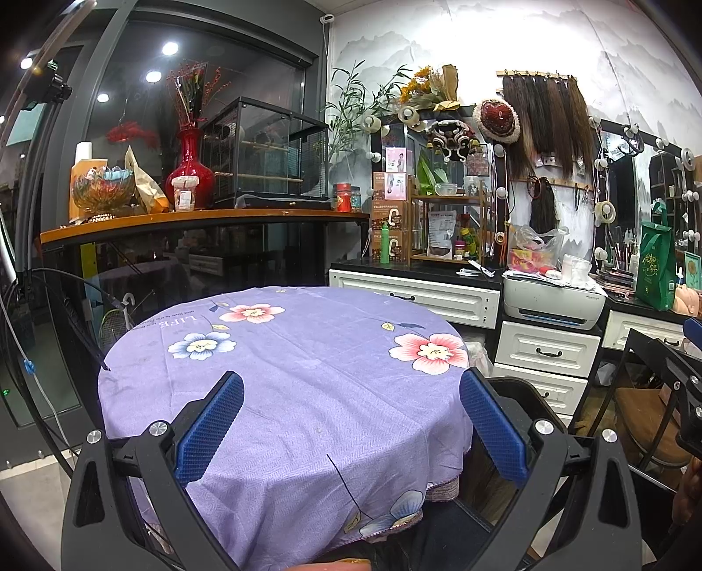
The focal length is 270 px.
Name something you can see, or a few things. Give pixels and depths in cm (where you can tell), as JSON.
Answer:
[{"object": "red vase", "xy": [190, 171]}, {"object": "purple flowered tablecloth", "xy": [307, 374], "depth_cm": 38.6}, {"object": "wooden shelf", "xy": [198, 220], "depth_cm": 75.1}]

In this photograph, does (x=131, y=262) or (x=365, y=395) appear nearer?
(x=365, y=395)

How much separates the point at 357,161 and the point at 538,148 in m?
1.06

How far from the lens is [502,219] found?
108.2 cm

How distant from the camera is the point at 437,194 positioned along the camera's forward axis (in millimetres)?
1162

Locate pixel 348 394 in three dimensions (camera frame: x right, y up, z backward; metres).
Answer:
(-0.004, -0.131, -0.338)

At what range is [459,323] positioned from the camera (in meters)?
1.02

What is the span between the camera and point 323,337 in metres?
0.52

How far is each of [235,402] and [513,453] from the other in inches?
4.16

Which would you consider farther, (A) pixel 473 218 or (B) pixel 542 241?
(A) pixel 473 218

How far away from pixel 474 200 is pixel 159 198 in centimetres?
118.5

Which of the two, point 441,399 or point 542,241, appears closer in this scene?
point 441,399

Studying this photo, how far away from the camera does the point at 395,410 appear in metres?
0.30

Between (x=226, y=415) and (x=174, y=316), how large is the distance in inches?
26.50

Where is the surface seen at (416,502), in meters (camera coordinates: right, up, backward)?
(0.081, -0.261, -0.257)

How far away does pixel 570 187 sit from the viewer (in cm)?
90.6

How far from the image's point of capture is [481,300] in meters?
0.92

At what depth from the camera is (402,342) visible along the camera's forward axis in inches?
19.63
